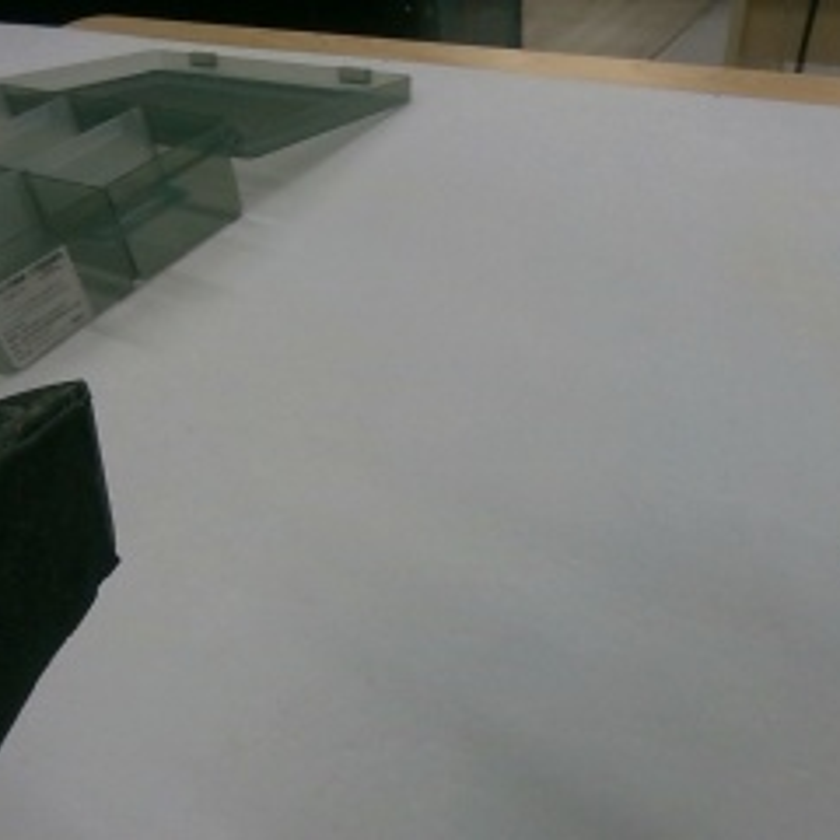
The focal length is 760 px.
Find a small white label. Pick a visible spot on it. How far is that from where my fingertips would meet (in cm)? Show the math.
Where the fingertips would meet: pixel (489, 463), depth: about 11.2 cm
Small white label: pixel (36, 306), depth: about 25.7 cm
Forward = object depth - fingertip depth = 25.7 - 11.2 = 14.5 cm
Right of the fingertips: about -14.2 cm
Down from the fingertips: about -4.5 cm
Straight-line distance = sqrt(forward^2 + right^2 + down^2) = sqrt(14.5^2 + (-14.2)^2 + (-4.5)^2) = 20.8 cm
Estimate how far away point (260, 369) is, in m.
0.249
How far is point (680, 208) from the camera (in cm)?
29.6
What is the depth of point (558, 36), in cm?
256.3
